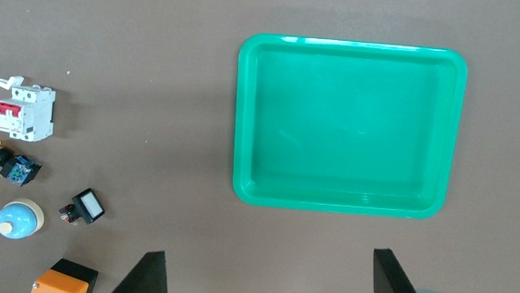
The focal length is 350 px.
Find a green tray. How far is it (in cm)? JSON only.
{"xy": [348, 124], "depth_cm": 54.8}
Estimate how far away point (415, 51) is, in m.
0.500
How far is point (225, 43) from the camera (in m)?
0.527
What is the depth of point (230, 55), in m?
0.531
